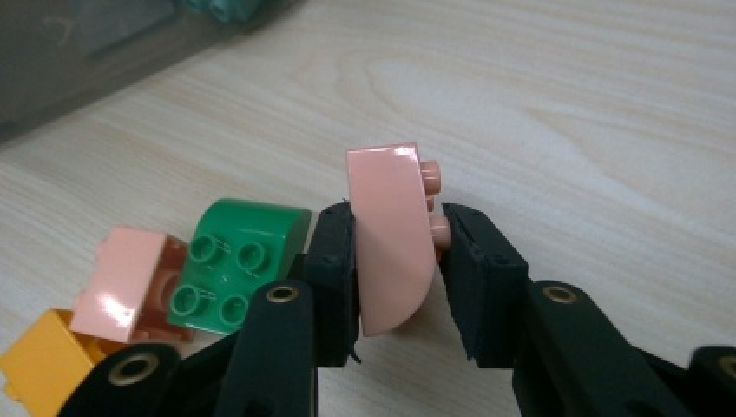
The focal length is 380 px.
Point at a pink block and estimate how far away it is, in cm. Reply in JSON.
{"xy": [391, 179], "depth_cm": 9.2}
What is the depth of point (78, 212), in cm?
15.6
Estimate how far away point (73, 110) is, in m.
0.17
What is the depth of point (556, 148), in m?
0.14
